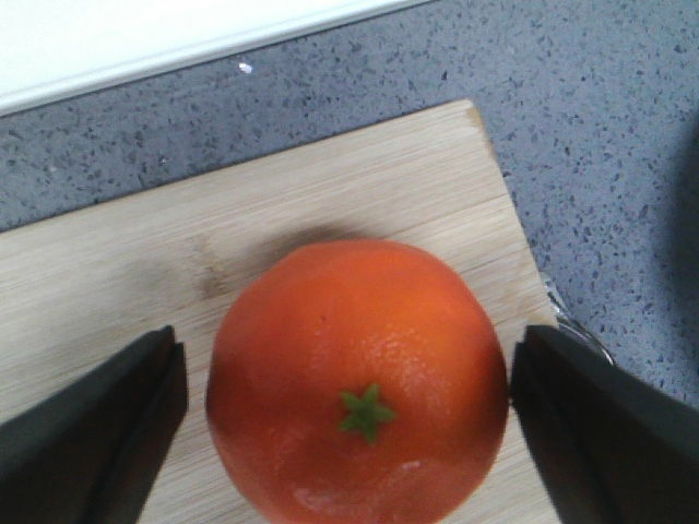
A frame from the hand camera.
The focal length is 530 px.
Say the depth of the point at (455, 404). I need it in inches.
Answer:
4.1 inches, roughly.
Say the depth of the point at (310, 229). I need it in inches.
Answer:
6.3 inches, roughly.
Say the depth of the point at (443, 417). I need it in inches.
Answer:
4.1 inches, roughly.
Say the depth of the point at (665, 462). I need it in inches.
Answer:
2.6 inches, roughly.
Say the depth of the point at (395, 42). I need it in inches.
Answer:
7.6 inches, roughly.
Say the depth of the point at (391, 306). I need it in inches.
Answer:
4.3 inches, roughly.
